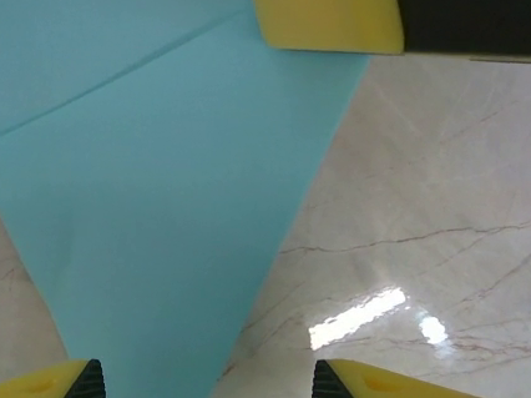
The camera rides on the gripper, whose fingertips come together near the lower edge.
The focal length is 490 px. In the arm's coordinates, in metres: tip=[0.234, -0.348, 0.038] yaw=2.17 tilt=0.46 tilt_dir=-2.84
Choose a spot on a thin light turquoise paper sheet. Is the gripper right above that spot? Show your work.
Thin light turquoise paper sheet: pixel (148, 199)
Going straight down, the gripper lands at: (194, 350)
Error right in the image ≈ -0.010 m
Error up in the image ≈ 0.035 m
Image right, in the arm's axes = (cos(yaw), sin(yaw)) = (cos(2.17), sin(2.17)) = (-0.564, 0.826)
Image up, in the arm's axes = (-sin(yaw), cos(yaw)) = (-0.826, -0.564)
Move = error right × image right + error up × image up = -0.010 × (-0.564, 0.826) + 0.035 × (-0.826, -0.564) = (-0.023, -0.028) m
Target = tip + move = (0.234, -0.348) + (-0.023, -0.028) = (0.211, -0.376) m
Length of the move = √((-0.023)² + (-0.028)²) = 0.036 m
Lined up (within 0.02 m)? 0.036 ≥ 0.02, so no
